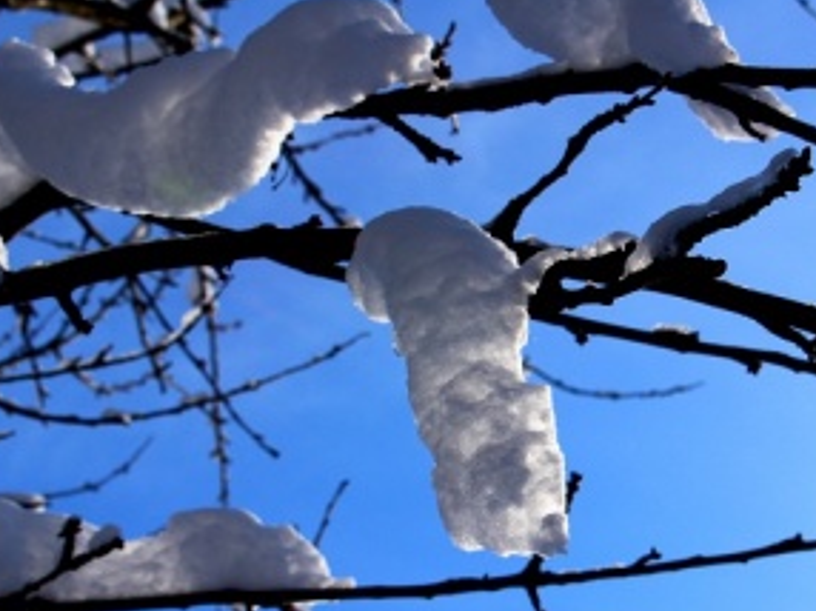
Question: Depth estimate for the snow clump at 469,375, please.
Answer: 932 mm

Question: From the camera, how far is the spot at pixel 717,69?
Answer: 1107 mm

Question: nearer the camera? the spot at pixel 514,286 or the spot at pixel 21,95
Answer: the spot at pixel 514,286

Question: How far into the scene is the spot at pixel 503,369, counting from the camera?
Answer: 932 mm

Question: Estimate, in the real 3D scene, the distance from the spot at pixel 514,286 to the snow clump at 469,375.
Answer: 55 mm

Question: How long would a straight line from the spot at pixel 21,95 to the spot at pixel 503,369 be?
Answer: 413 mm

